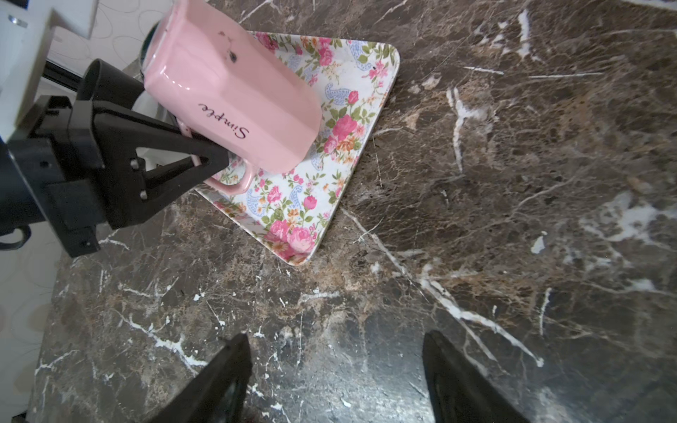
Would nudging the mug seen at column 231, row 93 a little to the right in the camera's view make the gap between the mug seen at column 231, row 93 and the gripper smaller or larger?
smaller
If the gripper pulled the mug seen at column 231, row 93 sideways toward itself, which way would the mug seen at column 231, row 93 slide, right or left, from the camera's view?
right
